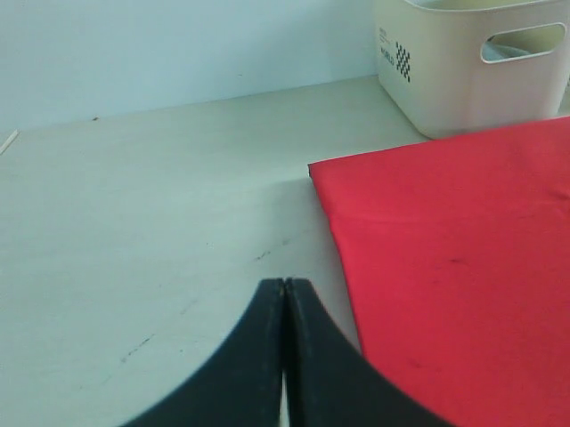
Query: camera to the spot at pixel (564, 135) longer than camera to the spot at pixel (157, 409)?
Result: Yes.
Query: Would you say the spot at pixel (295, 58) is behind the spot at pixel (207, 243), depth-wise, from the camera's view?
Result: Yes.
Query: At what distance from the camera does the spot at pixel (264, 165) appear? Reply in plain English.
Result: Relative to the camera, the spot at pixel (264, 165) sits at a depth of 492mm.
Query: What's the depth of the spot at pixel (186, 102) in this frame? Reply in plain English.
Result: The z-distance from the camera to the spot at pixel (186, 102) is 659mm.
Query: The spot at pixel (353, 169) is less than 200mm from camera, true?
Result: No.
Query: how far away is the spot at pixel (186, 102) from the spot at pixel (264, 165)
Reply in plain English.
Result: The estimated distance from the spot at pixel (186, 102) to the spot at pixel (264, 165) is 232mm.
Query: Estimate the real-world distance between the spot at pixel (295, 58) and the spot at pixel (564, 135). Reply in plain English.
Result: Straight-line distance, the spot at pixel (295, 58) to the spot at pixel (564, 135): 353mm.
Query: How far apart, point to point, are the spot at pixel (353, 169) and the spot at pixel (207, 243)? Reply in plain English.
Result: The segment joining the spot at pixel (353, 169) and the spot at pixel (207, 243) has a length of 155mm.
